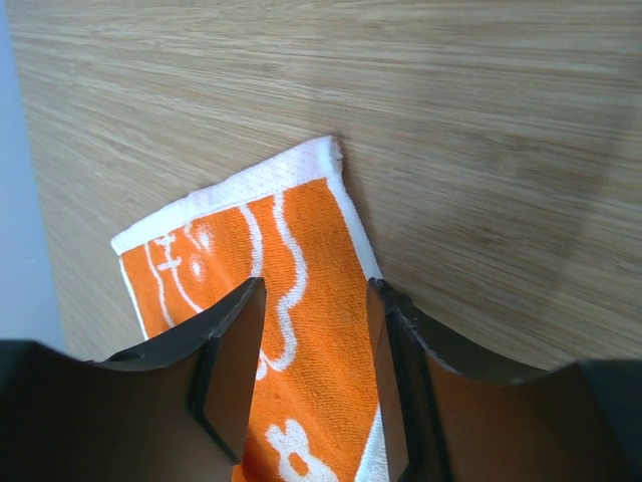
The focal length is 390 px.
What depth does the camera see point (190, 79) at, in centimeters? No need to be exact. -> In camera coordinates, point (190, 79) has a depth of 20 centimeters.
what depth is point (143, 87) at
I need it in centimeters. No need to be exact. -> From the lens, point (143, 87) is about 23 centimeters away.
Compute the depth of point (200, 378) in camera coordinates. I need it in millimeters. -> Point (200, 378) appears at a camera distance of 74 millimeters.
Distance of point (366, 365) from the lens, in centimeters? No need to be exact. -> The range from the camera to point (366, 365) is 16 centimeters.
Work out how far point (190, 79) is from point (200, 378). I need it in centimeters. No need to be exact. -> In the real scene, point (190, 79) and point (200, 378) are separated by 17 centimeters, point to point.
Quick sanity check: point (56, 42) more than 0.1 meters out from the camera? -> yes
